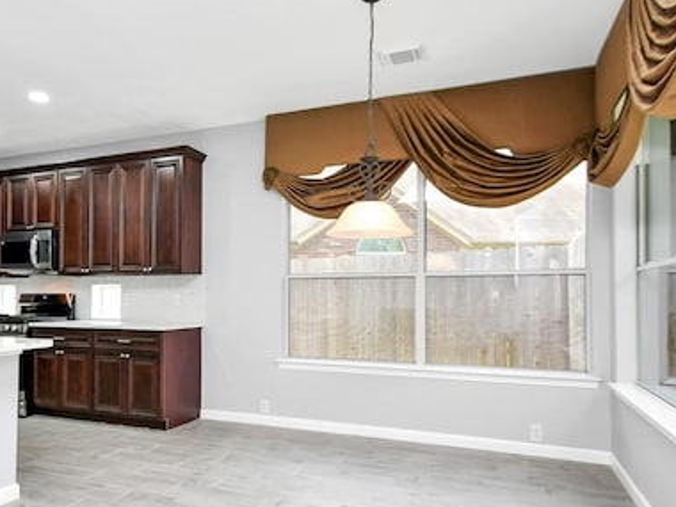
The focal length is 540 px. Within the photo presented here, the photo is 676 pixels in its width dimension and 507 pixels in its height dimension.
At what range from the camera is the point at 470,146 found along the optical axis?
4.31m

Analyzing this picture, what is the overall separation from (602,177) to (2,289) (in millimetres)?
6183

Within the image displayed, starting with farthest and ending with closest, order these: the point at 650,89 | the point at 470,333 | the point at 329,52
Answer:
the point at 470,333
the point at 329,52
the point at 650,89

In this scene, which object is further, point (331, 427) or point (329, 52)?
point (331, 427)

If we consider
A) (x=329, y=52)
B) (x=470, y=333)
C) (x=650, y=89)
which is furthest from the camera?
(x=470, y=333)

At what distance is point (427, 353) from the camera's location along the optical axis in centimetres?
452

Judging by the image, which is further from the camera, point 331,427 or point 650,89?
point 331,427

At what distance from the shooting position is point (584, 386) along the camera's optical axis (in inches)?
160

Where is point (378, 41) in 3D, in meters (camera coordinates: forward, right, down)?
(3.64, 0.24, -1.36)

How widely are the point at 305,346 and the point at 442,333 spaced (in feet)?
4.00

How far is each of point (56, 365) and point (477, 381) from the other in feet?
12.6

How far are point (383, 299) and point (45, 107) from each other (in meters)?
3.38

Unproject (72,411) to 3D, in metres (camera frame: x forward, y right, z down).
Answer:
(4.83, -2.53, 1.51)

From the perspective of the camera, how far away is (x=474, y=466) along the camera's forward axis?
12.5 feet

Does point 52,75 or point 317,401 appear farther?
point 317,401

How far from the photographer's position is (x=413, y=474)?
142 inches

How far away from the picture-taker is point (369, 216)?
2.87 m

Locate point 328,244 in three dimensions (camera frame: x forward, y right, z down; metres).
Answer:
(4.89, -0.11, -0.07)

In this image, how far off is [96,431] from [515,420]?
346cm

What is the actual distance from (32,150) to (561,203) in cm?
542

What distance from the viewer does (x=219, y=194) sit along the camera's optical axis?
16.9 feet

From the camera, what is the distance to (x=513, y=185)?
418 cm

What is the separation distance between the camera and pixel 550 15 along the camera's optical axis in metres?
3.42
